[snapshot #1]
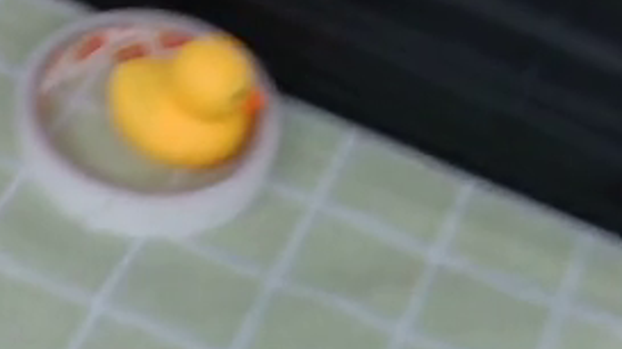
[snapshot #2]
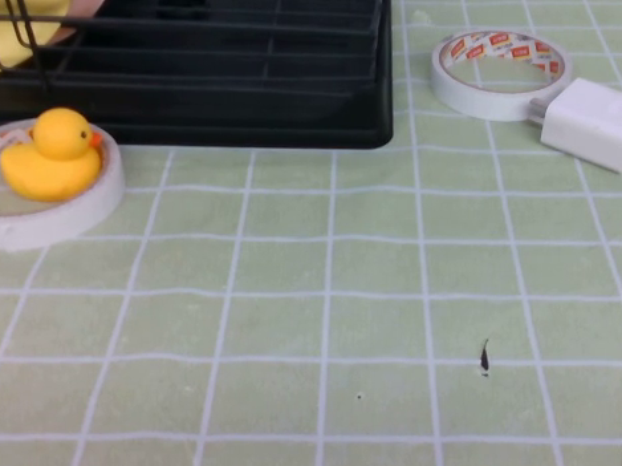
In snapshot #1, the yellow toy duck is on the left.
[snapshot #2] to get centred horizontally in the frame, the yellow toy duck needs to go right.
